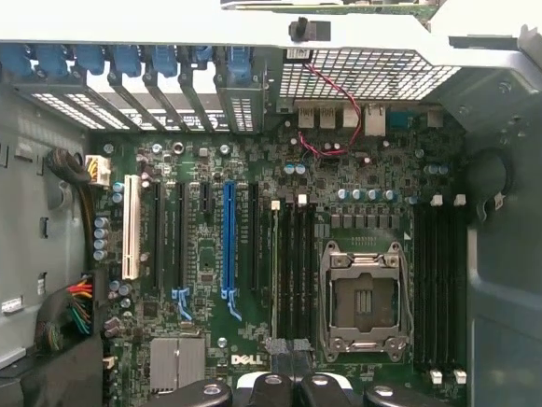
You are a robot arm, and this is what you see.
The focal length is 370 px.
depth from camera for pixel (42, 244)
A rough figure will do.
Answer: 0.25 meters
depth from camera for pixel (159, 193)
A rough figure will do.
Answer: 0.31 meters
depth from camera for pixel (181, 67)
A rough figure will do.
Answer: 0.21 meters
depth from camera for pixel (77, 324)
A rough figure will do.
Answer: 0.28 meters
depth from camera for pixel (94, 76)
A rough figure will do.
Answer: 0.21 meters
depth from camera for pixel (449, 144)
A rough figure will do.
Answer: 0.33 meters
